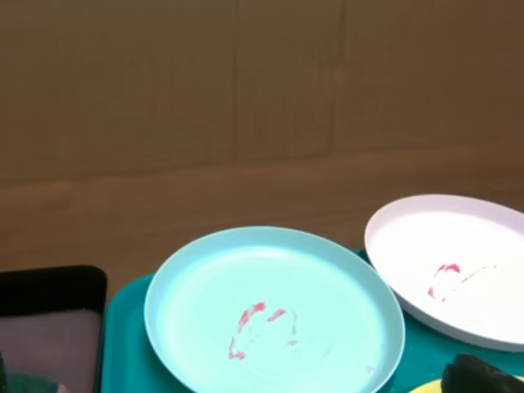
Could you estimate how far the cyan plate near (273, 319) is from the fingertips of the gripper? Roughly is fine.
around 25 cm

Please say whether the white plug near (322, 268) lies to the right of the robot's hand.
I don't see a white plug.

